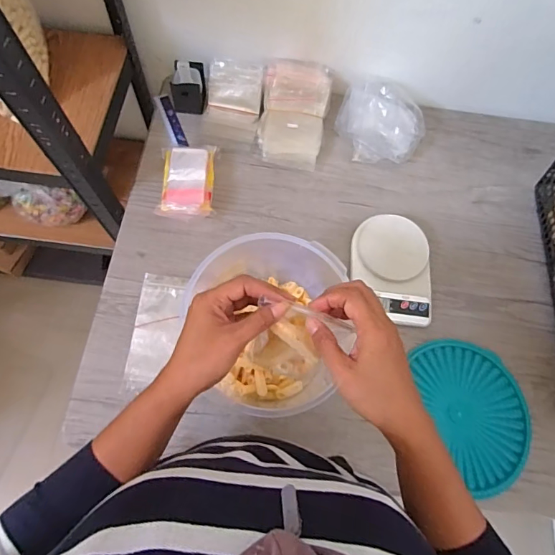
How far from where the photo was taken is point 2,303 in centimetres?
169.4

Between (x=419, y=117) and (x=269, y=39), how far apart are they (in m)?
0.311

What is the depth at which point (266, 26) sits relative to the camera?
705 mm

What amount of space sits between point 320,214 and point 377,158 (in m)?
0.149

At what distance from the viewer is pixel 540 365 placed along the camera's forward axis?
2.280 ft

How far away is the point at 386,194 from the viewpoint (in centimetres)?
77.0

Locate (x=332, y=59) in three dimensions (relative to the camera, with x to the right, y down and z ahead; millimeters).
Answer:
(103, -412, 747)

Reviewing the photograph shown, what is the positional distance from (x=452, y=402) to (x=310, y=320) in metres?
0.377

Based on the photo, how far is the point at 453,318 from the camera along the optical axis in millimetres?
716

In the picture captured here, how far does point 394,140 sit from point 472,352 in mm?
375

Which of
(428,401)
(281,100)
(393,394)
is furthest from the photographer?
(281,100)

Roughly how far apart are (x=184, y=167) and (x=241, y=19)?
286 millimetres

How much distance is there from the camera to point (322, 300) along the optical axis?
0.405m

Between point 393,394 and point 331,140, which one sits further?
point 331,140

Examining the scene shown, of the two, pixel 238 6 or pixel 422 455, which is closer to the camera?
pixel 422 455

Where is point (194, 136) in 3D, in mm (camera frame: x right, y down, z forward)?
(-156, -270, 762)

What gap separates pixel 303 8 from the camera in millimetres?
654

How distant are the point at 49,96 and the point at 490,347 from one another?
0.735 metres

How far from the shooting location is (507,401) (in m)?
0.683

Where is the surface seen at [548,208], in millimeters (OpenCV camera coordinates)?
(459, -124, 725)

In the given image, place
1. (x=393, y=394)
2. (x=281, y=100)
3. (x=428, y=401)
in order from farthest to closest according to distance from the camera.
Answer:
(x=281, y=100) → (x=428, y=401) → (x=393, y=394)

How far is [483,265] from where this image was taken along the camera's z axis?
74.6 centimetres

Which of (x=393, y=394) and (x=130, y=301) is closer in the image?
(x=393, y=394)
